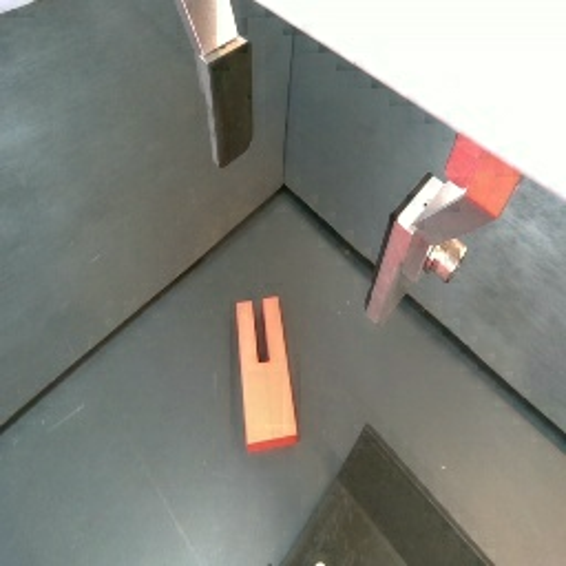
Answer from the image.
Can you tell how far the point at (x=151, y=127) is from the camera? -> 12.9 in
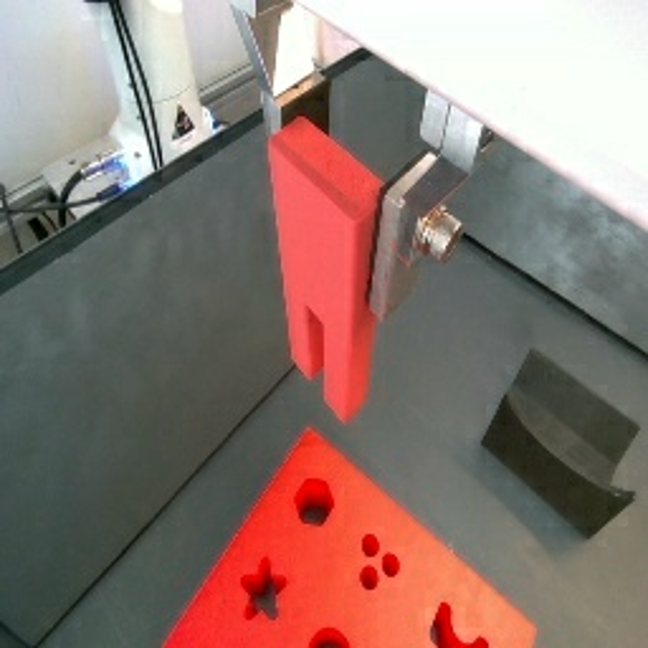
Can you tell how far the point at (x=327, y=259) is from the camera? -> 5.1 in
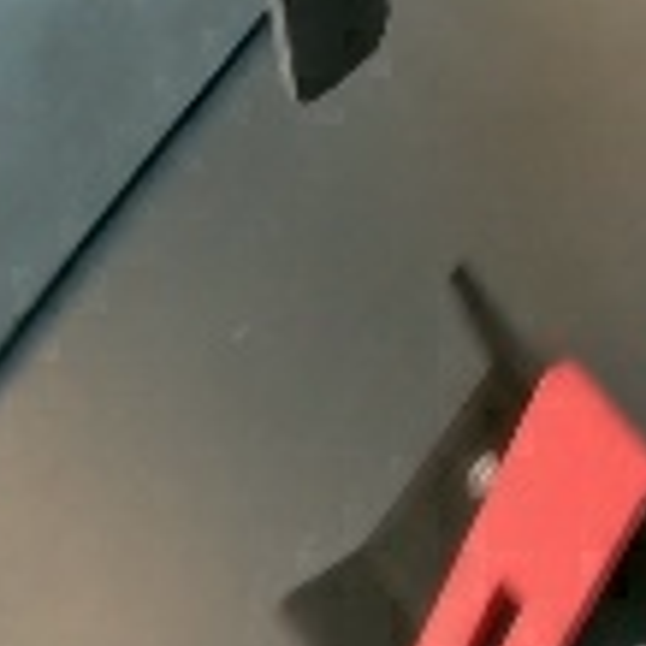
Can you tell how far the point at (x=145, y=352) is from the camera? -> 16.2 in
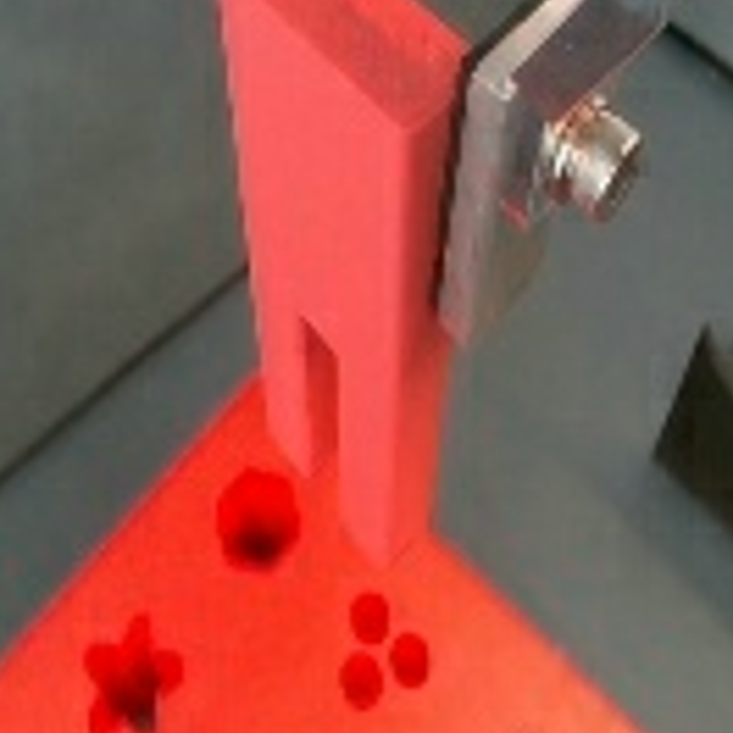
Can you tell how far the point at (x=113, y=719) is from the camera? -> 13.1 in
